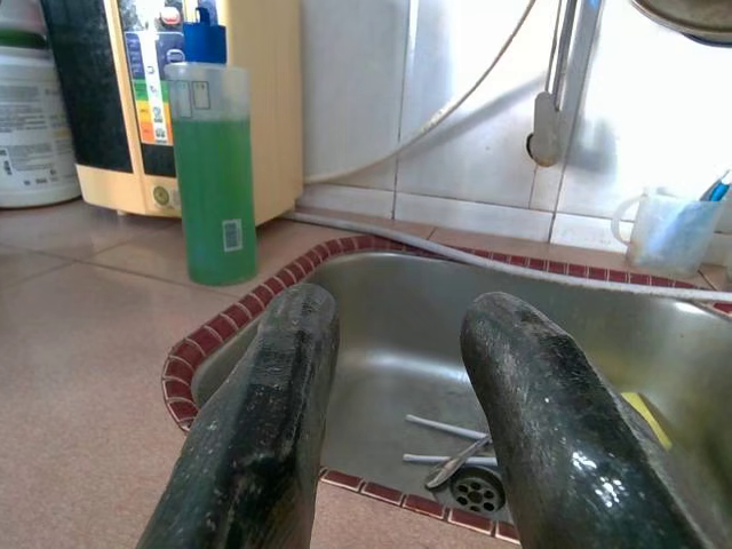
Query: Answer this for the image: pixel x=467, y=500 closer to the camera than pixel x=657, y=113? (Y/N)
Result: Y
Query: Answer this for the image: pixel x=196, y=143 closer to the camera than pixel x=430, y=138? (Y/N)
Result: Y
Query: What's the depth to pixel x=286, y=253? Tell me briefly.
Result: The camera is 45.5 cm from pixel x=286, y=253.
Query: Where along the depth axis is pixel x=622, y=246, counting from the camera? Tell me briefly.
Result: About 50.1 cm from the camera.
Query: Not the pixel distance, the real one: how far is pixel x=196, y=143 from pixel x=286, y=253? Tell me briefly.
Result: Just about 14.6 cm.
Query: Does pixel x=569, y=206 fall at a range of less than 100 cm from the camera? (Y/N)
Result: Y
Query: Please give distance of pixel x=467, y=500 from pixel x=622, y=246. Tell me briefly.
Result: Straight line: 31.2 cm.
